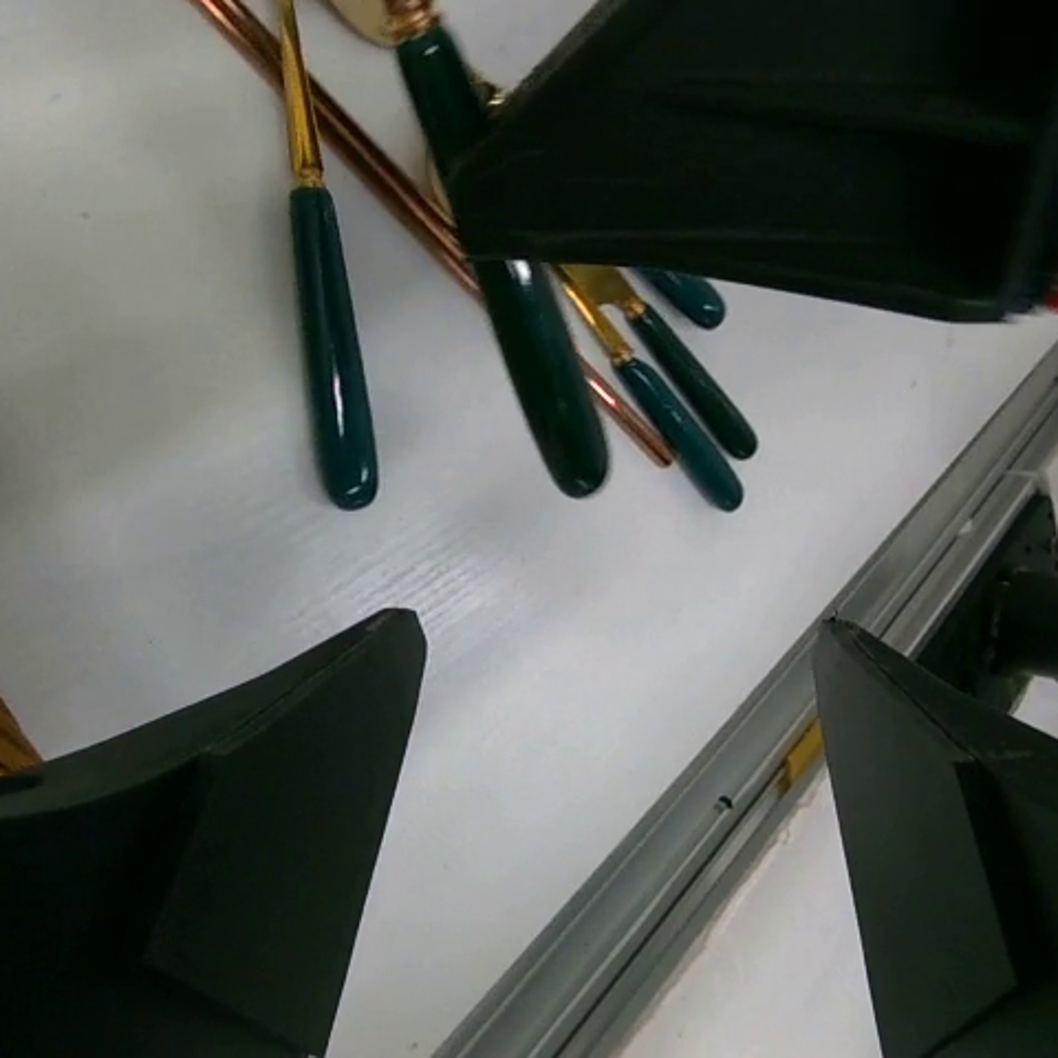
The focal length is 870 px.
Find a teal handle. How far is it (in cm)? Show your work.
Location: (344, 435)
Opposite edges: (311, 188), (354, 507)
Span in pixels = √((354 - 311)² + (507 - 188)²) = 322 px
Physical span ≈ 8.3 cm
Depth = focal length × physical span / span in pixels = 870 × 8.3 / 322 = 22.4 cm
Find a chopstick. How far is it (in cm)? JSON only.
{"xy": [393, 188], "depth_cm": 24.4}
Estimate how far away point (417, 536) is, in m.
0.260
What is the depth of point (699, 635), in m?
0.354
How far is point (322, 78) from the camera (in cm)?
22.9
